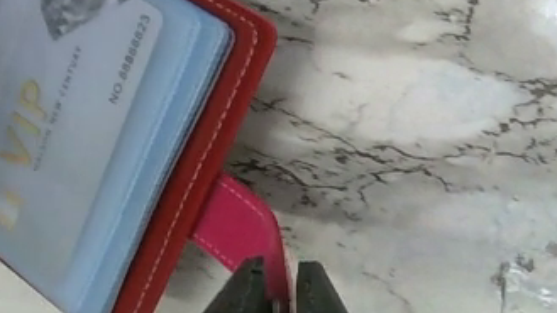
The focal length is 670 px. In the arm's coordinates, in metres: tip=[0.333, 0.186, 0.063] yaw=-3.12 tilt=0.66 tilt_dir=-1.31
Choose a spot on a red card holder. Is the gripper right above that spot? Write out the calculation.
Red card holder: at (209, 208)
Where the gripper would land: (320, 218)
Error right in the image ≈ -0.025 m
Error up in the image ≈ 0.010 m
Image right, in the arm's axes = (cos(yaw), sin(yaw)) = (cos(-3.12), sin(-3.12)) = (-1.000, -0.022)
Image up, in the arm's axes = (-sin(yaw), cos(yaw)) = (0.022, -1.000)
Move = error right · image right + error up · image up = -0.025 · (-1.000, -0.022) + 0.010 · (0.022, -1.000) = (0.025, -0.009) m
New position = tip + move = (0.333, 0.186) + (0.025, -0.009) = (0.358, 0.177) m
Length of the move = √(0.025² + (-0.009)²) = 0.027 m
Lined up (within 0.02 m)? 0.027 ≥ 0.02, so no
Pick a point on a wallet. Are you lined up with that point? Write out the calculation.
Wallet: at (61, 83)
Where the gripper would land: (320, 218)
Error right in the image ≈ -0.066 m
Error up in the image ≈ 0.041 m
Image right, in the arm's axes = (cos(yaw), sin(yaw)) = (cos(-3.12), sin(-3.12)) = (-1.000, -0.022)
Image up, in the arm's axes = (-sin(yaw), cos(yaw)) = (0.022, -1.000)
Move = error right · image right + error up · image up = -0.066 · (-1.000, -0.022) + 0.041 · (0.022, -1.000) = (0.067, -0.040) m
New position = tip + move = (0.333, 0.186) + (0.067, -0.040) = (0.400, 0.146) m
Length of the move = √(0.067² + (-0.040)²) = 0.078 m
Lined up (within 0.02 m)? 0.078 ≥ 0.02, so no
